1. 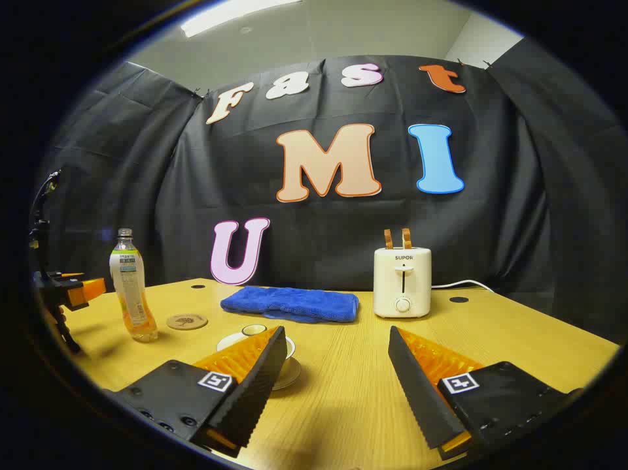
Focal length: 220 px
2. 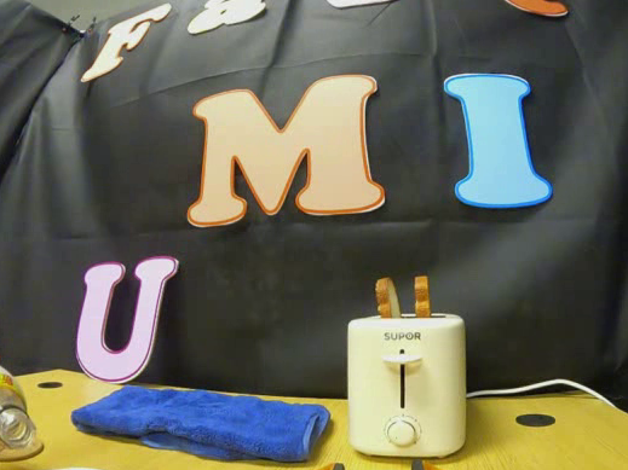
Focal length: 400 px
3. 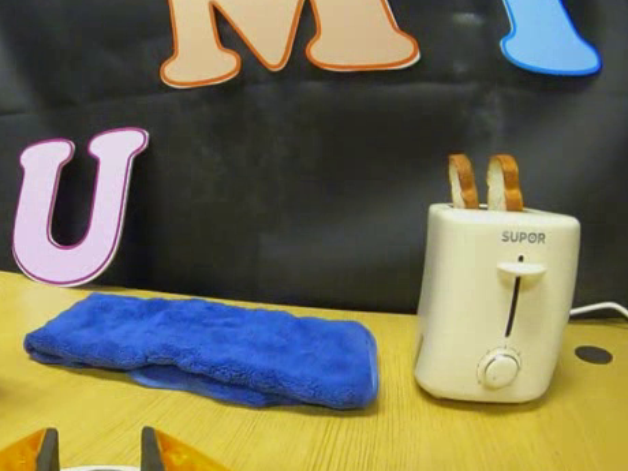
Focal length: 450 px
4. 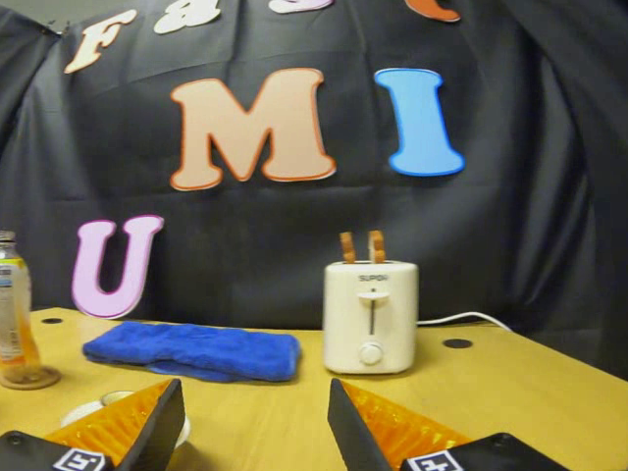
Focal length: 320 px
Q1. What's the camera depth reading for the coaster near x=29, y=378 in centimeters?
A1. 24.7

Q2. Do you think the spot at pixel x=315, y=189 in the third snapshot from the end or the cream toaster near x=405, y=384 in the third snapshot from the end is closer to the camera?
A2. cream toaster near x=405, y=384 in the third snapshot from the end

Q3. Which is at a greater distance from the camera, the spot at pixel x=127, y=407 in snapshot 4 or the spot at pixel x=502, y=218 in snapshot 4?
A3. spot at pixel x=502, y=218 in snapshot 4

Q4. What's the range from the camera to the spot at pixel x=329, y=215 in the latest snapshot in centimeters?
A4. 70.1

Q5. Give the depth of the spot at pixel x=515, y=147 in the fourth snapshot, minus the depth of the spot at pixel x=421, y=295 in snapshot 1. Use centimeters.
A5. 22.4

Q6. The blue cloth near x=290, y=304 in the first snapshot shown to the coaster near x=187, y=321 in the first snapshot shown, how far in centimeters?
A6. 26.1

